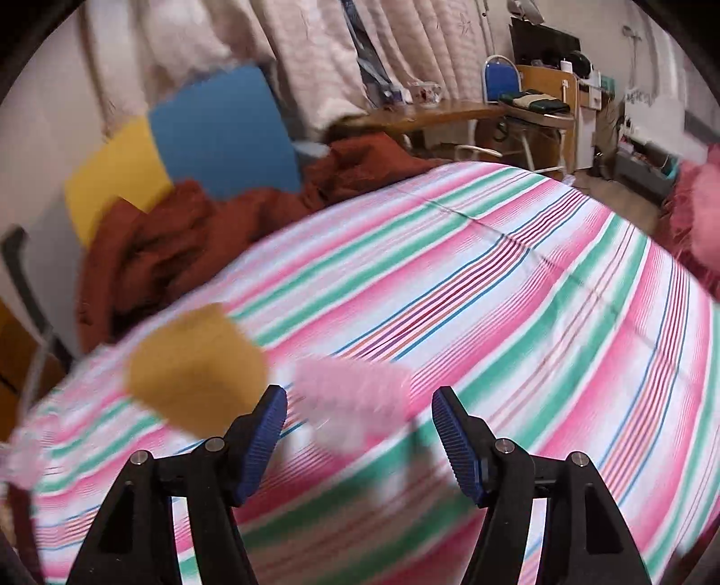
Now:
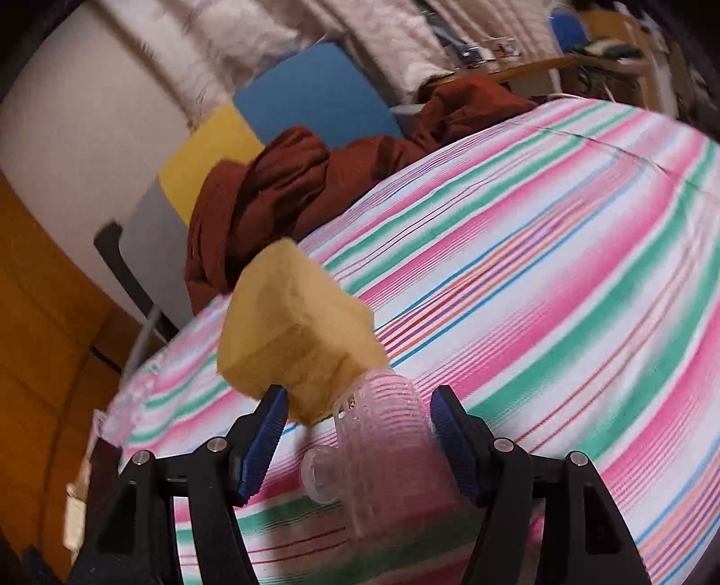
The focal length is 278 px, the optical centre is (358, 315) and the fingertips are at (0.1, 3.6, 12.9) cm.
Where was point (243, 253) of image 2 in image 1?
[124, 310]
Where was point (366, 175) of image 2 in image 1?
[241, 241]
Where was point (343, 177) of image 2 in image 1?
[219, 241]
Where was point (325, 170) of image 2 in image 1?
[205, 232]
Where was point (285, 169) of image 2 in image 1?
[167, 229]
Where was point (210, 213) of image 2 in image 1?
[95, 264]
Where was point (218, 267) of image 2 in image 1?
[103, 319]
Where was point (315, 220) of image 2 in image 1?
[190, 284]
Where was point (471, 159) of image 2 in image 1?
[344, 235]
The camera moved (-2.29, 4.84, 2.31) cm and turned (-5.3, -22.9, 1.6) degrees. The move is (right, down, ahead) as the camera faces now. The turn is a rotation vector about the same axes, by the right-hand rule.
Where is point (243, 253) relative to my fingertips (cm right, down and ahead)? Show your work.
Same point in image 1: (124, 310)
Lens distortion: too large to triangulate
Depth by eye: about 30.2 cm
Right of the camera: about -13.7 cm
Down from the camera: about -7.3 cm
Offset = (right, down, depth) - fingertips = (-13.7, -7.3, 30.2) - (0.1, 3.6, 12.9) = (-13.8, -10.9, 17.3) cm
Between the fingers? no
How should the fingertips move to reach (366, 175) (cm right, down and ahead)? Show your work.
Same point in image 1: (241, 241)
Lens distortion: too large to triangulate
Depth by eye: about 29.7 cm
Right of the camera: about 0.8 cm
Down from the camera: about -16.4 cm
Offset = (right, down, depth) - fingertips = (0.8, -16.4, 29.7) - (0.1, 3.6, 12.9) = (0.7, -20.0, 16.8) cm
Between the fingers? no
